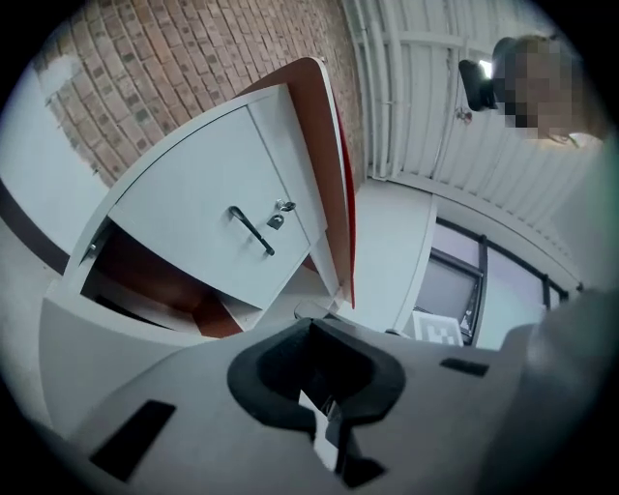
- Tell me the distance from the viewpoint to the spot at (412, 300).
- ~44.8 inches
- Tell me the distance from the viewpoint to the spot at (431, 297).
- ~54.2 inches
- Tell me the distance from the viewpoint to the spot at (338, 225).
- ~14.6 inches
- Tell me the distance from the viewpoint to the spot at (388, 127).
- ~55.6 inches
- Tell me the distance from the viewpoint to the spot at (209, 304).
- ~13.0 inches
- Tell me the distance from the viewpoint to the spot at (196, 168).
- ~4.9 inches
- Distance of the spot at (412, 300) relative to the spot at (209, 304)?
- ~59.2 inches
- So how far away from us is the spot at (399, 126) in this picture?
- ~52.0 inches
